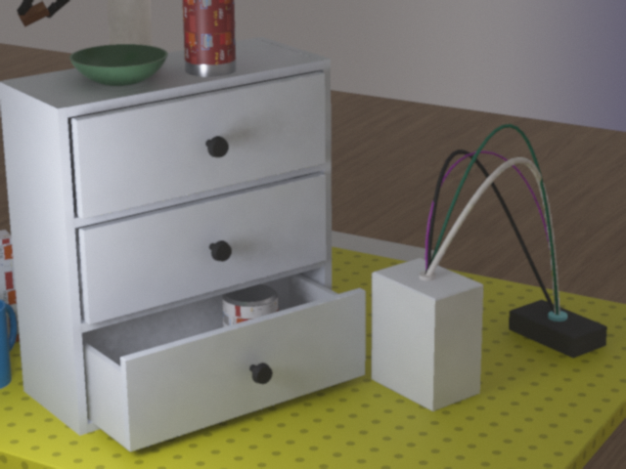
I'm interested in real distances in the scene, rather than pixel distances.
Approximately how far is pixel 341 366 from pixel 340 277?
0.412 metres

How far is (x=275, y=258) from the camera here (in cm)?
204.9

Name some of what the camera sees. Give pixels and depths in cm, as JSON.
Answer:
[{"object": "block", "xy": [34, 14], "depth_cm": 289.6}]

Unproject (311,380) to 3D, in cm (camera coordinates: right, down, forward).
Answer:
(-0.2, 19.2, 202.9)

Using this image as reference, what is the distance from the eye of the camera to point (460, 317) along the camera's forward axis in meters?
1.991

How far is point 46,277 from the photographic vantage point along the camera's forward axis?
1.937 metres

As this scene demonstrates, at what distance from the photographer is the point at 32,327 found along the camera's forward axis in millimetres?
2007

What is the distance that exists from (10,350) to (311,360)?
1.421 ft

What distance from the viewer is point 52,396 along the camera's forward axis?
200.2 cm

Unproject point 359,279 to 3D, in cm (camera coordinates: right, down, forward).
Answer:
(7.3, 7.2, 244.0)

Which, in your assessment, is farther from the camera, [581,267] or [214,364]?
[581,267]

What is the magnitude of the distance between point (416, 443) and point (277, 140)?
426 mm

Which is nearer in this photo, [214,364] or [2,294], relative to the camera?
[214,364]

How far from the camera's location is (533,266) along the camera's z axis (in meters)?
2.235

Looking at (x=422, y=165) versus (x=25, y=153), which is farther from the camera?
(x=422, y=165)

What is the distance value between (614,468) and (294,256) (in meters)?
1.945

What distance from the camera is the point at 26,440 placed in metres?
1.946

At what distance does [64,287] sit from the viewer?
1.900m
